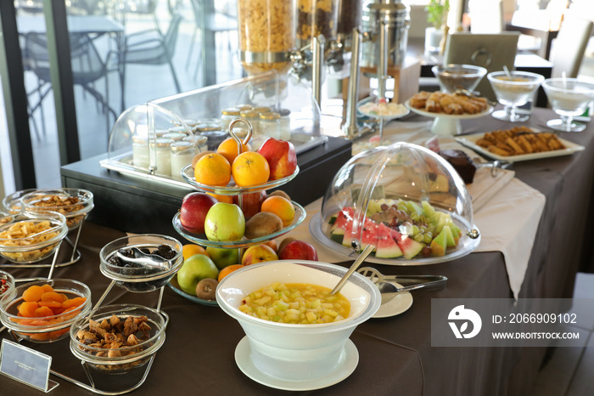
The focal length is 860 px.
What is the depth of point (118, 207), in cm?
192.2
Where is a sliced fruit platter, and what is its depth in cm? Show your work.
Location: (398, 232)
Edges: (310, 227), (478, 239)
Size in the image = √((478 − 310)² + (239 − 227)²) = 168 px
Actual size ≈ 34.6 cm
Distance = focal length × actual size / size in the image = 860 × 34.6 / 168 = 177.1 cm
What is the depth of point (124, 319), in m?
1.424
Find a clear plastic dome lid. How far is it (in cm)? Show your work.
Location: (398, 207)
Edges: (323, 204), (471, 212)
Size in the image = √((471 − 323)² + (212 − 204)²) = 148 px
Actual size ≈ 31.5 cm
Distance = focal length × actual size / size in the image = 860 × 31.5 / 148 = 183.0 cm
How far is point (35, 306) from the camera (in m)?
1.430
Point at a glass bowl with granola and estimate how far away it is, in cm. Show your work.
Location: (118, 337)
Edges: (70, 347), (165, 326)
Size in the image = √((165 − 70)² + (347 − 326)²) = 97 px
Actual size ≈ 15.3 cm
Distance = focal length × actual size / size in the image = 860 × 15.3 / 97 = 135.6 cm
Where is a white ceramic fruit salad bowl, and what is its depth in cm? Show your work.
Location: (296, 338)
Edges: (220, 306), (371, 316)
Size in the image = √((371 − 220)² + (316 − 306)²) = 151 px
Actual size ≈ 23.8 cm
Distance = focal length × actual size / size in the image = 860 × 23.8 / 151 = 135.5 cm
